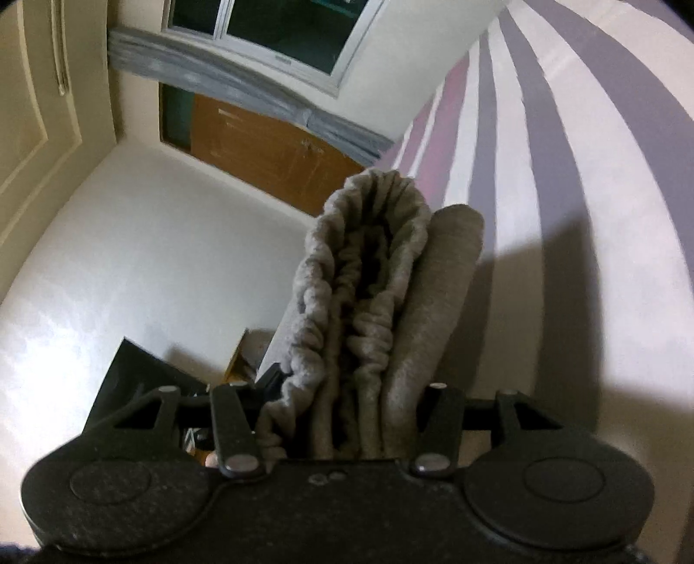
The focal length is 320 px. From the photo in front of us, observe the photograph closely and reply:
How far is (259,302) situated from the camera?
2.385 m

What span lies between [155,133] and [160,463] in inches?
122.72

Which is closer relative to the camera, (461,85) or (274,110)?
(461,85)

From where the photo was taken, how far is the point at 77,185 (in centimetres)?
201.3

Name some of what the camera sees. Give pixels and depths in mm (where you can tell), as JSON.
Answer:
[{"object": "bedsheet", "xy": [585, 216], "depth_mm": 167}, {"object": "window", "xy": [277, 31]}, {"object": "wooden door", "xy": [269, 152], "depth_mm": 2236}, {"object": "dark box", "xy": [134, 382], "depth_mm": 1534}]

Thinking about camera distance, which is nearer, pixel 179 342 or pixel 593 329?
pixel 593 329

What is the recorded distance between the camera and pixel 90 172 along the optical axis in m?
2.118

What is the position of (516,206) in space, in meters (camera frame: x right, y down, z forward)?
(0.157, -0.080, 0.253)

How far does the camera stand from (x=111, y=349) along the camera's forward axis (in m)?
1.834

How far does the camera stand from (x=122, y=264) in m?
2.024

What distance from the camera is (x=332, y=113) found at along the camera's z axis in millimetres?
1819

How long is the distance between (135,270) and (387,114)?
6.761 ft

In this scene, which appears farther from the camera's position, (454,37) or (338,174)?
(338,174)

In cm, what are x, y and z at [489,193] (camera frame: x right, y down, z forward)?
(15.8, -10.9, 31.0)

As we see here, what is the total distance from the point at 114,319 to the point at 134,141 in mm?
1713

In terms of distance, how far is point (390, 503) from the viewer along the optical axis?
0.046m

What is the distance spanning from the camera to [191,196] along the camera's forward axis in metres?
2.409

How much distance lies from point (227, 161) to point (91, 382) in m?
2.050
